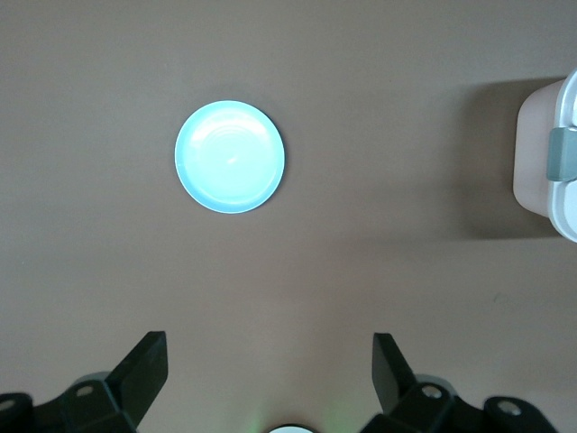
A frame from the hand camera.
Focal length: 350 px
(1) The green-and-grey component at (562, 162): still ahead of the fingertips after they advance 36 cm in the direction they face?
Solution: no
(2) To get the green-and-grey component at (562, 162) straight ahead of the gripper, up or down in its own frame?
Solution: up
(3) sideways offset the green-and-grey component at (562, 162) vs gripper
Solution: right 339 mm
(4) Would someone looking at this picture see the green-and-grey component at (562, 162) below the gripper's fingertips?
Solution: no
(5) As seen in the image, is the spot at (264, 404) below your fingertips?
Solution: yes
